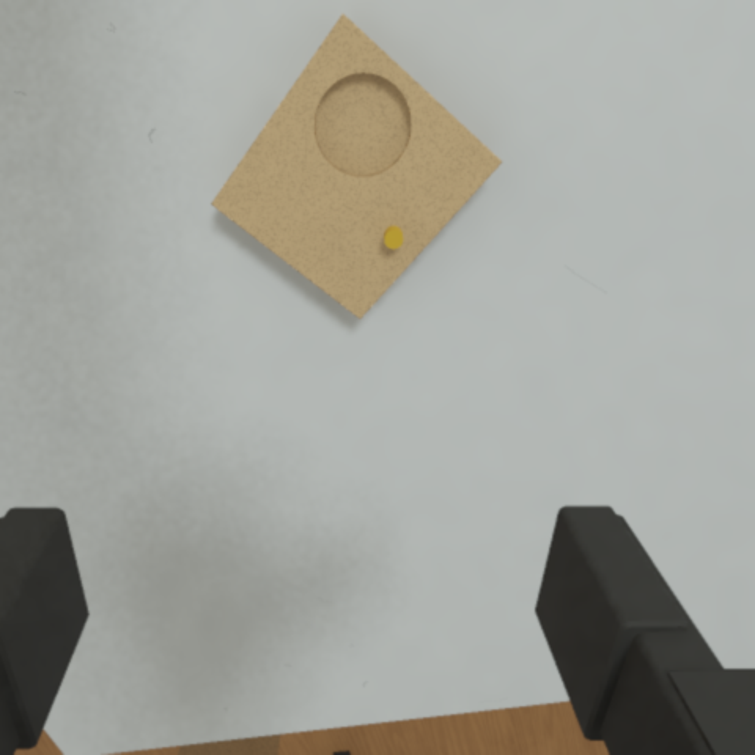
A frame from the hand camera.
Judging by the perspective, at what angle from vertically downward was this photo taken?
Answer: 29°
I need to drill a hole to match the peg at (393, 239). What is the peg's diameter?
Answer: 0.7 cm
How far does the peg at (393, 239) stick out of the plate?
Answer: 0.7 cm
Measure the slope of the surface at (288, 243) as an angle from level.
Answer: 0°
